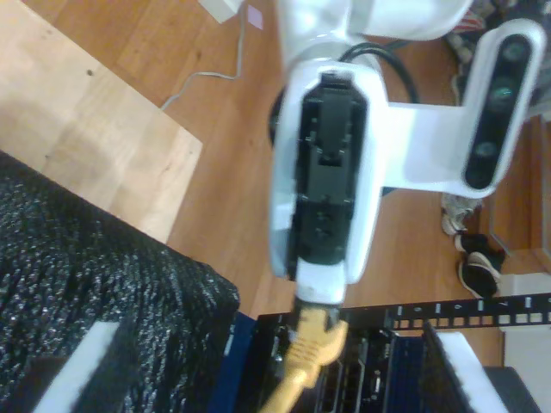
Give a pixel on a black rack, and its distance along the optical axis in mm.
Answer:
[448, 311], 548 mm

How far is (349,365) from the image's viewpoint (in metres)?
0.57

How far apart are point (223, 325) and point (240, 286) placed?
130.3 cm

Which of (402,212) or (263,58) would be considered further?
(402,212)

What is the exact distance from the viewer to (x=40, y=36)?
61.7 centimetres

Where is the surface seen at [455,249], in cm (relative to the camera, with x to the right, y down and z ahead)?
(106.0, 27.7, 321.3)

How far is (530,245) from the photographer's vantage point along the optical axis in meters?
3.20

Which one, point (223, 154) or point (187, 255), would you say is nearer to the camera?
point (187, 255)

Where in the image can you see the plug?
(314, 338)

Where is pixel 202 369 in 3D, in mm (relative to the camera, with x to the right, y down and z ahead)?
(-87, 181, 577)

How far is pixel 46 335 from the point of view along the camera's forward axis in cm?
46.1

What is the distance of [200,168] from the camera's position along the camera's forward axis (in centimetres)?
185.1

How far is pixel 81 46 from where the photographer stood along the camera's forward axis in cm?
160.7

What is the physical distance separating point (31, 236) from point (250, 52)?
1.83 metres

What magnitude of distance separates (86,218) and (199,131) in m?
1.41

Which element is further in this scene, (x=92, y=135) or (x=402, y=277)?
(x=402, y=277)

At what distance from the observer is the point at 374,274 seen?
251.5 centimetres

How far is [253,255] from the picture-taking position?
77.81 inches

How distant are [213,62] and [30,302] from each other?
1685mm
